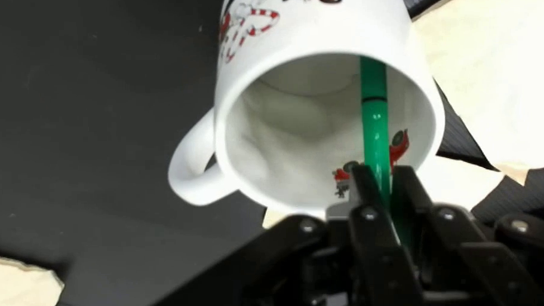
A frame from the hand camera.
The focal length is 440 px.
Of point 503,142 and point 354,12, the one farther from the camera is point 503,142.
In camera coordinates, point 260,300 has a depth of 9.9 centimeters.
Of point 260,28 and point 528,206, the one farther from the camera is point 528,206.
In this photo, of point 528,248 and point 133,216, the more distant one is point 133,216.
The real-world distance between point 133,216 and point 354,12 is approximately 27.2 centimeters.
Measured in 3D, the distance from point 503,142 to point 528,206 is 9.1 centimeters.
